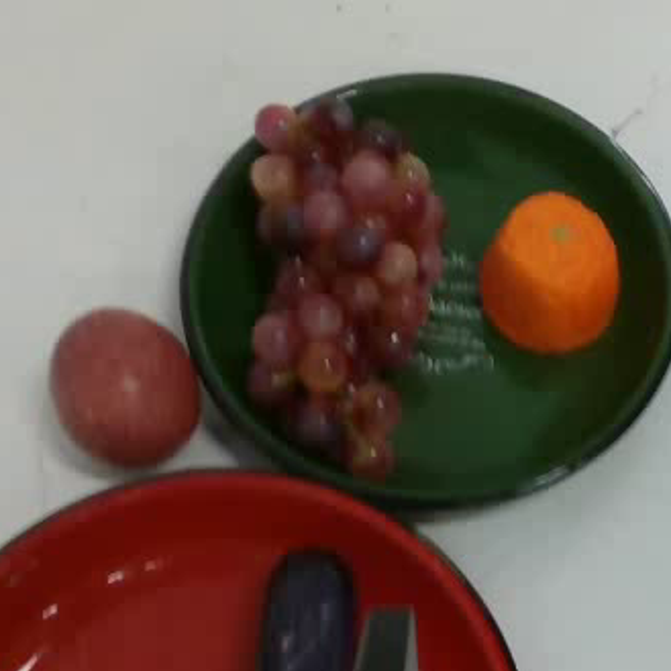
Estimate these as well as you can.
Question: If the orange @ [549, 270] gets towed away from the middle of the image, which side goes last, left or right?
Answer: left

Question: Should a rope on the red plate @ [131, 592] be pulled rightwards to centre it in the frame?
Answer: yes

